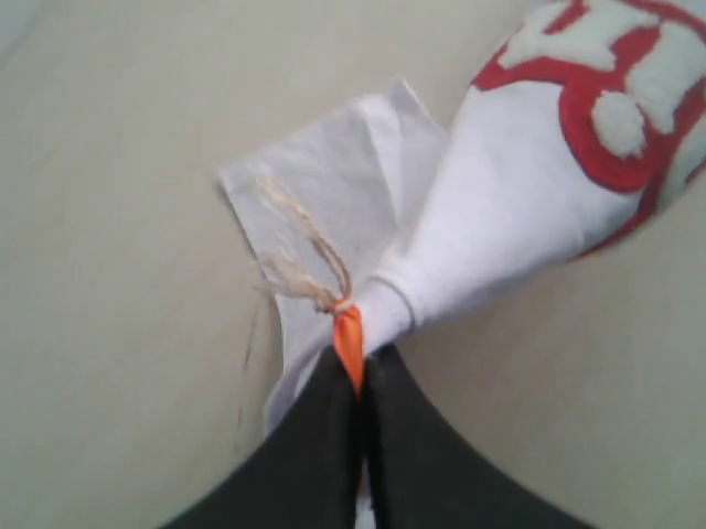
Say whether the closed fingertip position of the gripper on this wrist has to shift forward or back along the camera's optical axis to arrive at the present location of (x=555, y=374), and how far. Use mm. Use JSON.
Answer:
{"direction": "forward", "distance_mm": 264}

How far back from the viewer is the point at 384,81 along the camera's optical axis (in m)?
0.43

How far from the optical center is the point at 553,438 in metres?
0.38

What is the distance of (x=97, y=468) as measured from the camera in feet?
1.42

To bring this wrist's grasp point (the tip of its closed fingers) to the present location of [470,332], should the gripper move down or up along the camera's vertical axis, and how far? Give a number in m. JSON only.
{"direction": "down", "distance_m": 0.036}

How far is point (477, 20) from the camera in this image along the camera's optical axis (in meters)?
0.42

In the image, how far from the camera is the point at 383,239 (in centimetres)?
41.6

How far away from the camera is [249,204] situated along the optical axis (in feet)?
1.43

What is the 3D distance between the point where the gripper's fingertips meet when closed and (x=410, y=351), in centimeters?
29.1

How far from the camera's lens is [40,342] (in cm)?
45.5

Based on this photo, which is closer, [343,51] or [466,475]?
[466,475]

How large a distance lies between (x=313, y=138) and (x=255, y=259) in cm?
10.8

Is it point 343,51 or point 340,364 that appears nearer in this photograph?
point 340,364

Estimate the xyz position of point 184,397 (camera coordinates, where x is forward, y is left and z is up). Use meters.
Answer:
(0.428, 0.130, -0.123)

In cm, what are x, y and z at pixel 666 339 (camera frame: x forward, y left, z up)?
(37.5, -21.6, -6.8)

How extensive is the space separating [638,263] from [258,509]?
387 mm

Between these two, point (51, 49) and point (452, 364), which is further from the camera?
point (51, 49)

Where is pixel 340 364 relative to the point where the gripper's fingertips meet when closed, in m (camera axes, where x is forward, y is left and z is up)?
(-0.016, 0.004, 0.008)

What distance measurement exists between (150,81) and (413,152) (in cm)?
23.3

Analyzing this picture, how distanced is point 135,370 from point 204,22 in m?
0.29

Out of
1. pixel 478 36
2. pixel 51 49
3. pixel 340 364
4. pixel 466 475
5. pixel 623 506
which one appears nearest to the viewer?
pixel 466 475

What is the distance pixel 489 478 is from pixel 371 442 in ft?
0.11

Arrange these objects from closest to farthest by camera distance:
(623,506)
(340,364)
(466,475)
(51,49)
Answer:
(466,475) < (340,364) < (623,506) < (51,49)

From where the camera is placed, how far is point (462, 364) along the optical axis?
39.5 cm

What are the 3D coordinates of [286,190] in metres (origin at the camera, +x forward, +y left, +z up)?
(0.432, 0.051, 0.040)

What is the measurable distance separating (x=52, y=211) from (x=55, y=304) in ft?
0.26

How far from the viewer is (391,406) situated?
0.289 ft
